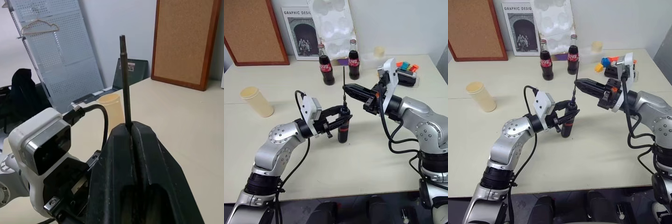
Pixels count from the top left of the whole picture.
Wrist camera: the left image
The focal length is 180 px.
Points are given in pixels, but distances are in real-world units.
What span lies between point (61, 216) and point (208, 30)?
63.9cm

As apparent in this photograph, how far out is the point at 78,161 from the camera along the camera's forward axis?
0.18 metres

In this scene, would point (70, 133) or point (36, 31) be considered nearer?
point (70, 133)

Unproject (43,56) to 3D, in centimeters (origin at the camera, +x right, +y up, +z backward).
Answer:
(-51.0, 41.6, -136.2)

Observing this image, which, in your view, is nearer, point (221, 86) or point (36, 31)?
point (221, 86)

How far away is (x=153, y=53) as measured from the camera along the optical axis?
0.79 metres

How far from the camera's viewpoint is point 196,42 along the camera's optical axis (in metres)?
0.61

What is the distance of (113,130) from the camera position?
0.08 metres

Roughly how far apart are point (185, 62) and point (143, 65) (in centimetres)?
36.4

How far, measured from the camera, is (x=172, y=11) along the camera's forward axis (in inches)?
26.18

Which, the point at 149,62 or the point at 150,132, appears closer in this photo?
the point at 150,132

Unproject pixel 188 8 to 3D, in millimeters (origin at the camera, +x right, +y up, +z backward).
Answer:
(255, 347, -610)

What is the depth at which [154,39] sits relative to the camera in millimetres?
767

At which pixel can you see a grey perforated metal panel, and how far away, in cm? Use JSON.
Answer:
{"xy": [56, 52], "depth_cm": 138.1}

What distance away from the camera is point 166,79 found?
2.472 ft

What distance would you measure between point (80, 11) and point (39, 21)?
0.30 meters

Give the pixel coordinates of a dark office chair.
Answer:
(21,95)

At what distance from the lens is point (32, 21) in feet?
4.12

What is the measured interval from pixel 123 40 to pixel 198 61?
601 millimetres
